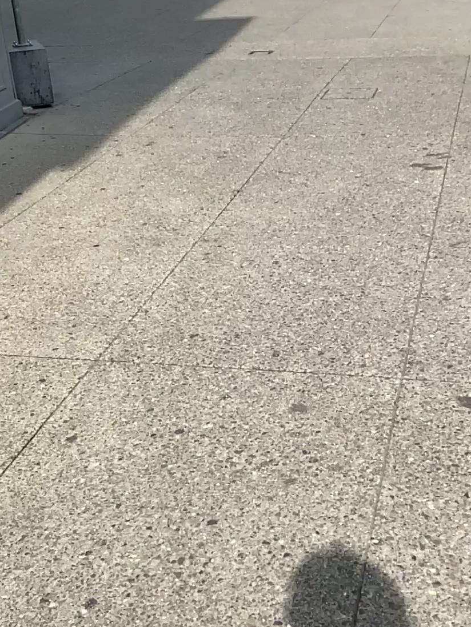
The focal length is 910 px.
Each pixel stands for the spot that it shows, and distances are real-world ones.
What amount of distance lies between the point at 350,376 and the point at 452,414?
1.40ft

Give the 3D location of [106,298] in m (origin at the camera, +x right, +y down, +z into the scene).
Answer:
(-0.56, -0.06, 3.93)

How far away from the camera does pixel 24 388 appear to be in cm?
323

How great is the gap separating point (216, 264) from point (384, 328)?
1.03m

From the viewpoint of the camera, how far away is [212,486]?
2.59 m

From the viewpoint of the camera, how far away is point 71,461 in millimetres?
2769

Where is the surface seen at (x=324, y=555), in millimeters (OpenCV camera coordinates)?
(226, 617, 2285)

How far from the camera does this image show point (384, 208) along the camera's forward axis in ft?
15.6

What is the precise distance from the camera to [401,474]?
2580 millimetres

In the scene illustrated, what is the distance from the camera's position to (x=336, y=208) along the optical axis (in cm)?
480

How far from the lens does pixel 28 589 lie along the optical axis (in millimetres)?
2237

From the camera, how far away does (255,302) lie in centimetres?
379

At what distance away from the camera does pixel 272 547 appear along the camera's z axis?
91.8 inches

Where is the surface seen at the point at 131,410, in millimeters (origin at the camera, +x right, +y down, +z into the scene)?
(-347, 322, 3034)
